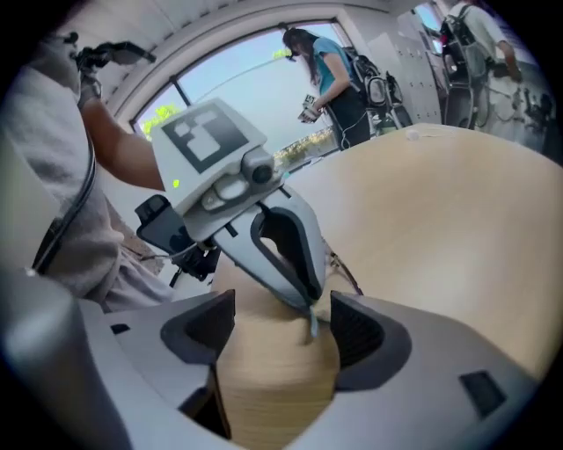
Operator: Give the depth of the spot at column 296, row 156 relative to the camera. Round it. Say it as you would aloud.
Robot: One hundred ninety-four centimetres
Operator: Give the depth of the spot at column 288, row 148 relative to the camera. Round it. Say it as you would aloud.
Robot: One hundred eighty-six centimetres
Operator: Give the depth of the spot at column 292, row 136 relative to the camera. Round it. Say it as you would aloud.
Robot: One hundred seventy-six centimetres
